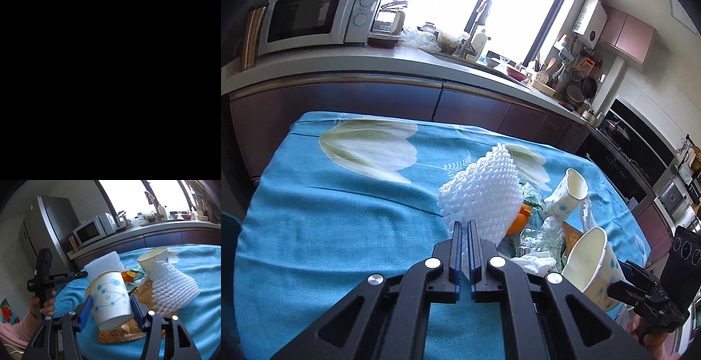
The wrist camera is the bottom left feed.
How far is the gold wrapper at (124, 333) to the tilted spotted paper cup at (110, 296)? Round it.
about 8 centimetres
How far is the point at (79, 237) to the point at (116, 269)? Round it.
about 86 centimetres
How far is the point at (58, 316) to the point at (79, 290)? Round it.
about 14 centimetres
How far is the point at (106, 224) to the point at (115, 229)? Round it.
about 12 centimetres
